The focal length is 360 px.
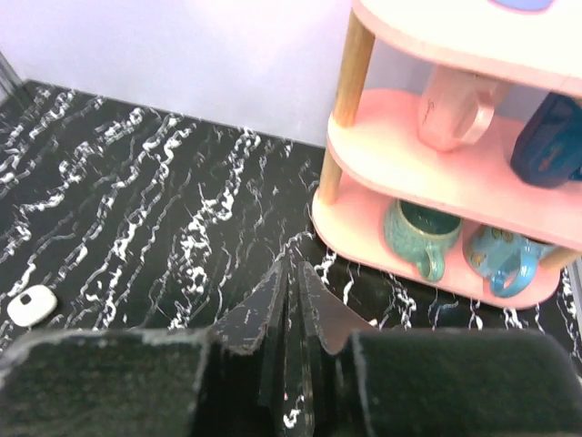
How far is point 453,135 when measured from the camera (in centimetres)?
39.5

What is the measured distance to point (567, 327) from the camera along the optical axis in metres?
0.53

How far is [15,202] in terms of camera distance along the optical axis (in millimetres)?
586

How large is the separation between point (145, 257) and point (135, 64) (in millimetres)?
364

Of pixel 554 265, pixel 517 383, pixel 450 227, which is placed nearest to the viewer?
pixel 517 383

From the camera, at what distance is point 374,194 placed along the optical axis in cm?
60.5

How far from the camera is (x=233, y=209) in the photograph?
60.5 centimetres

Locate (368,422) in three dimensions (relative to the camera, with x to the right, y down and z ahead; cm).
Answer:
(0.8, 2.2, 3.8)

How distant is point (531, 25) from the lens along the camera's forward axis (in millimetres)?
286

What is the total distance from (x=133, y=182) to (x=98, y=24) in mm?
272

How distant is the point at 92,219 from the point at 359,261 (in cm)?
43.6

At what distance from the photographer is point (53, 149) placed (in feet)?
2.15

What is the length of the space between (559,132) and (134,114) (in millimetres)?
708

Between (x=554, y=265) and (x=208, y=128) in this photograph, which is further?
(x=208, y=128)

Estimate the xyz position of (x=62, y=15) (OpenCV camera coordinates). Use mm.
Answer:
(-397, -352, 601)

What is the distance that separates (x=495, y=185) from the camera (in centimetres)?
41.2

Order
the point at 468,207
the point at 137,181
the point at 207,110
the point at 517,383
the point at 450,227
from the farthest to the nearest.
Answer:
the point at 207,110 > the point at 137,181 > the point at 450,227 > the point at 468,207 > the point at 517,383

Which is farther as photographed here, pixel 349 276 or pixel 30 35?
pixel 30 35

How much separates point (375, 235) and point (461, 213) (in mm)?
174

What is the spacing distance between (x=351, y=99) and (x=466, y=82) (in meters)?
0.12

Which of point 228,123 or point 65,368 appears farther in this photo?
point 228,123

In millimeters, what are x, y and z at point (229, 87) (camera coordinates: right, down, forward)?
(-117, -242, 640)

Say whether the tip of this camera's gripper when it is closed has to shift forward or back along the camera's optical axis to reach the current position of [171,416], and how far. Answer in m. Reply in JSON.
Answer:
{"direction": "back", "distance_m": 0.115}

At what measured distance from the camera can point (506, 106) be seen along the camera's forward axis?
0.47 meters

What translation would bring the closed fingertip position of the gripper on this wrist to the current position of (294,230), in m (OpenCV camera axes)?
(0.001, -0.005, 0.441)

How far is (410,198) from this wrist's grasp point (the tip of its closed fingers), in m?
0.29

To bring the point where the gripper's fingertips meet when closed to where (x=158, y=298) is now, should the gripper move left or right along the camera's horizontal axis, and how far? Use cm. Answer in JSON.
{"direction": "left", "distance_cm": 19.5}
